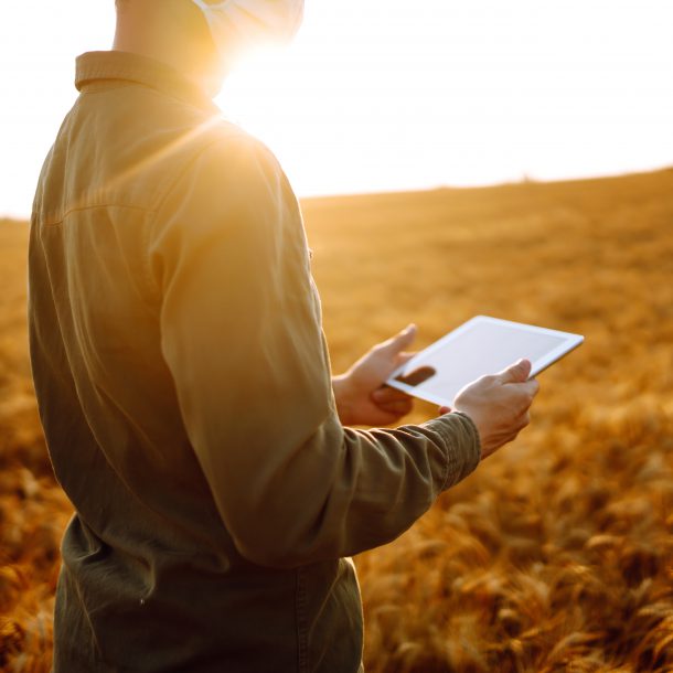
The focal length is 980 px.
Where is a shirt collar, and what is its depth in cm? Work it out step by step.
Pixel: (138, 75)
Edge pixels: (77, 61), (216, 108)
Size in pixels = √((216 - 77)² + (108 - 61)²) = 147 px
Actual size ≈ 13.4 cm
Depth = focal length · actual size / size in pixels = 980 · 13.4 / 147 = 89.3 cm
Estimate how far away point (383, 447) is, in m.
0.882
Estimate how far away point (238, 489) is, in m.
0.794
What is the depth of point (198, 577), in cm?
91.2
